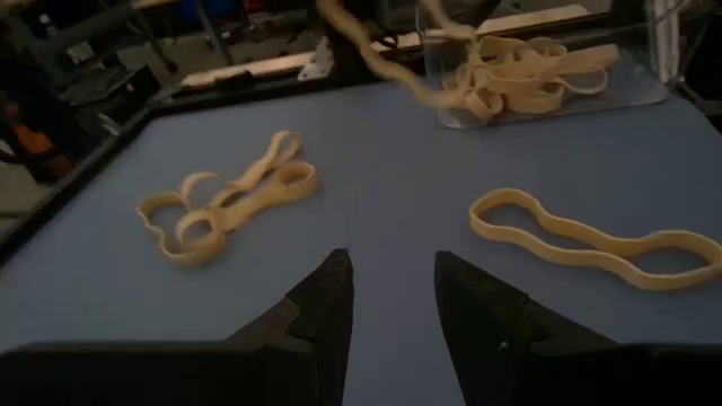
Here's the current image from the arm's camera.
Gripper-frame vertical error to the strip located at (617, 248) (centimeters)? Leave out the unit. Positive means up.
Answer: -5.4
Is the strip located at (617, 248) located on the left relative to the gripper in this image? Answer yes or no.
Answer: no
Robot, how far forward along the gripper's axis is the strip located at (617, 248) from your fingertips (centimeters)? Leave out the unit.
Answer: 12.4
